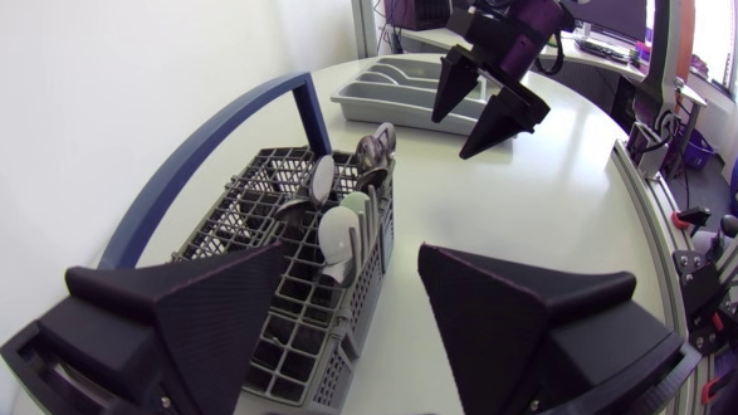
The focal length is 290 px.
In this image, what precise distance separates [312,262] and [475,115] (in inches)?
17.89

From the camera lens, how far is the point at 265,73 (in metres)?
0.75

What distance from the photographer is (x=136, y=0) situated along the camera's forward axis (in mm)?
295

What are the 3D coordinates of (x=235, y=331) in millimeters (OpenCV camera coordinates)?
(-36, 35, 68)

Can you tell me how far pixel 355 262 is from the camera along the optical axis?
0.547ft

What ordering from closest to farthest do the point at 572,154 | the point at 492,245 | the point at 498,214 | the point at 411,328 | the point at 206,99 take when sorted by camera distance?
1. the point at 411,328
2. the point at 492,245
3. the point at 498,214
4. the point at 572,154
5. the point at 206,99

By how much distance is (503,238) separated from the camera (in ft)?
1.06

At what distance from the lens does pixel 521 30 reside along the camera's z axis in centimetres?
20.9

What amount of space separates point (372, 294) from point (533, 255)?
0.20 meters

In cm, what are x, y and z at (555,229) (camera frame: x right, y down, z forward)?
(24.6, 3.5, 32.0)

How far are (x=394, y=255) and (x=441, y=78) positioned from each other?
8.60 inches

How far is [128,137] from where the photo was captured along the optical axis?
392mm

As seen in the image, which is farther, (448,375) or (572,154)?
(572,154)

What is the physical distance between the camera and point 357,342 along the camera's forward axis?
8.85 inches

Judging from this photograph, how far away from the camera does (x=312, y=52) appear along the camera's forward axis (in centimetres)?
96.4

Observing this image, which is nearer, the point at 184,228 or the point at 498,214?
the point at 498,214

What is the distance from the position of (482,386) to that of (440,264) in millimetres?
42

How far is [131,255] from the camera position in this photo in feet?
0.28

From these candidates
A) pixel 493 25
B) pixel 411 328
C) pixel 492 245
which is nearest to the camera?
pixel 493 25

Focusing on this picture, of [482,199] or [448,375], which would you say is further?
[482,199]

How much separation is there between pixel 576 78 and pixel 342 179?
2.13m

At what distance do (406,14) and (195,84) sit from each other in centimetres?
106.4

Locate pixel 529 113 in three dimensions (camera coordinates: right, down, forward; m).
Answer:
(0.144, -0.078, 0.213)
